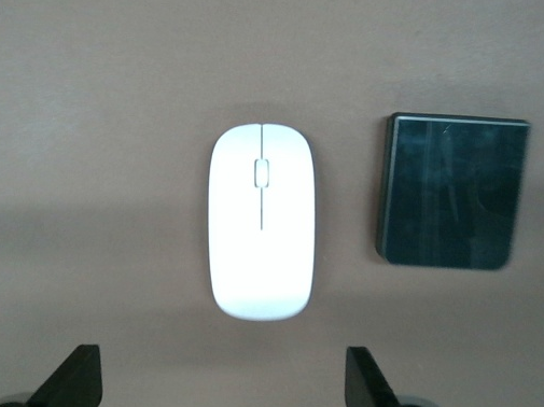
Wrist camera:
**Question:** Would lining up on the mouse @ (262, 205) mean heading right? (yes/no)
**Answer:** Yes

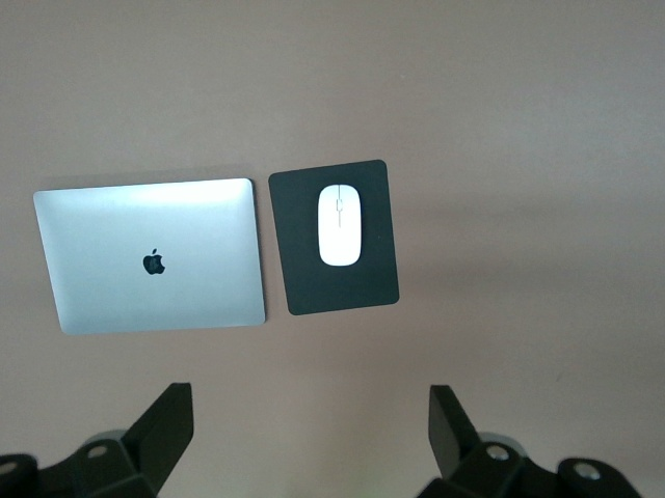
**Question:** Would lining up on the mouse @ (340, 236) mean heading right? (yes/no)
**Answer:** Yes

